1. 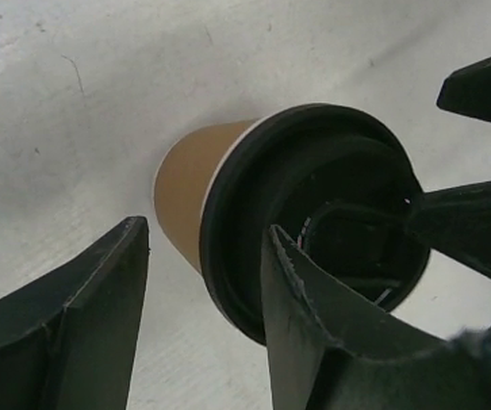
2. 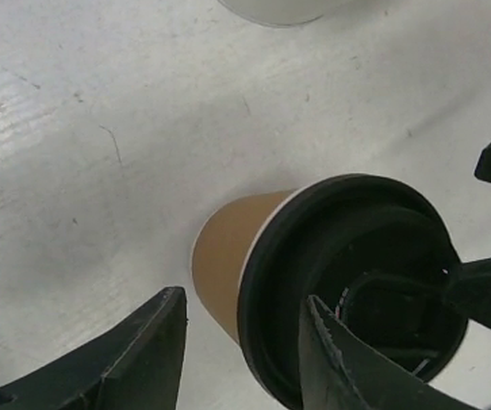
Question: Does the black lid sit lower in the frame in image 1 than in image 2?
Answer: no

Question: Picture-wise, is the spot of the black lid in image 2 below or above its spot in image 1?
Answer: below

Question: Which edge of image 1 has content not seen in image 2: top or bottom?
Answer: bottom

